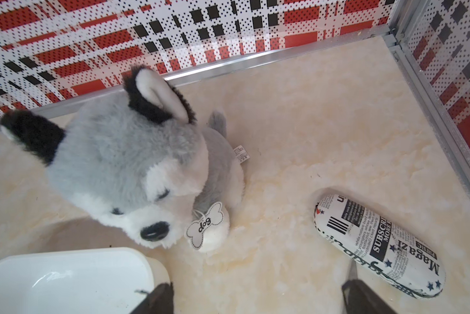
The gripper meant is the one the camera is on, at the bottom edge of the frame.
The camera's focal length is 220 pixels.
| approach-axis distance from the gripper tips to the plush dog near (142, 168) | 7.0 cm. |
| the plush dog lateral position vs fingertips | Left by 8.0 cm. |
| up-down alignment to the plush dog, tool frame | Up by 2.6 cm. |
